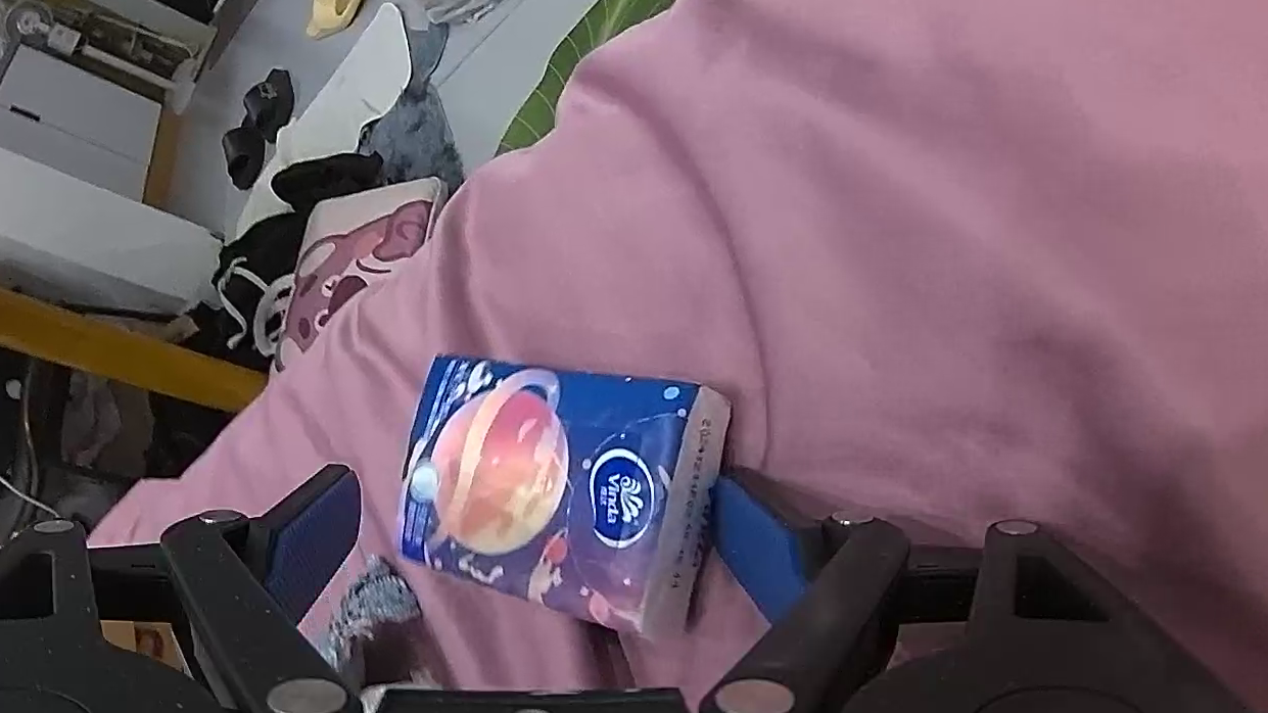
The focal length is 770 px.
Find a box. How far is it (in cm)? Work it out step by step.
Position in the image: (548, 486)
Edge pixels: (535, 602), (580, 372)
Size in pixels = sqrt((580 - 535)^2 + (602 - 372)^2) = 234 px
Actual size ≈ 4.8 cm
Distance from the camera = focal length * actual size / size in pixels = 770 * 4.8 / 234 = 15.8 cm
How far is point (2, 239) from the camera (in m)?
1.228
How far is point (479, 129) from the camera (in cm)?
106.1
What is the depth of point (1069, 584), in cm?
6.8
